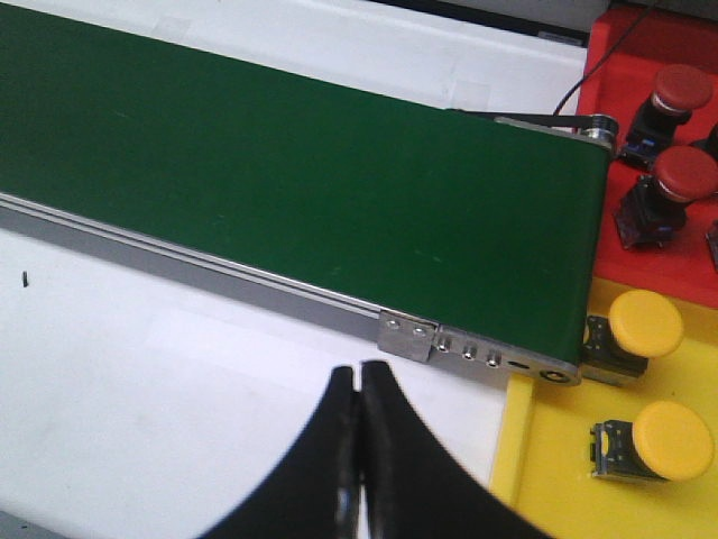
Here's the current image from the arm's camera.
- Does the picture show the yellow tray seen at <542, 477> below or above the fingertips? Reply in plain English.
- In the picture, the yellow tray seen at <542, 477> is below the fingertips.
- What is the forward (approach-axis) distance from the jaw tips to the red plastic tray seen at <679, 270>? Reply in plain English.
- It's 268mm.
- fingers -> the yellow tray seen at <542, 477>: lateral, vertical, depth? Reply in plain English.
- The fingertips need to go 108mm to the right, 171mm down and 170mm forward.
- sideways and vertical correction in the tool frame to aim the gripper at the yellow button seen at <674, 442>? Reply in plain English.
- The alignment correction needed for the yellow button seen at <674, 442> in the gripper's frame is 151mm to the right and 108mm down.
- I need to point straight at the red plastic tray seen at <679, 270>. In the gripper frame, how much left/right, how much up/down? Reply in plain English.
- The in-plane displacement from the gripper axis to the red plastic tray seen at <679, 270> amounts to 223mm to the right and 76mm down.
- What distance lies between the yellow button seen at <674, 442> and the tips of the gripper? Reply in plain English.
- The gap is 224mm.
